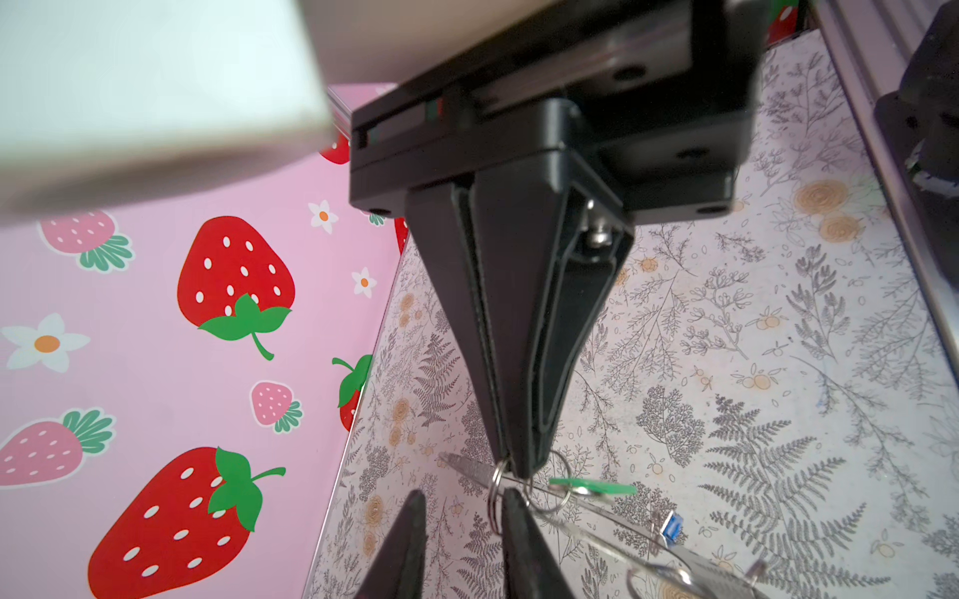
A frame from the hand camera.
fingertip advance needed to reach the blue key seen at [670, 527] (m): 0.131
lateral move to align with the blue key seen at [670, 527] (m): right by 0.192
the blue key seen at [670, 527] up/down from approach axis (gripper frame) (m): down by 0.215
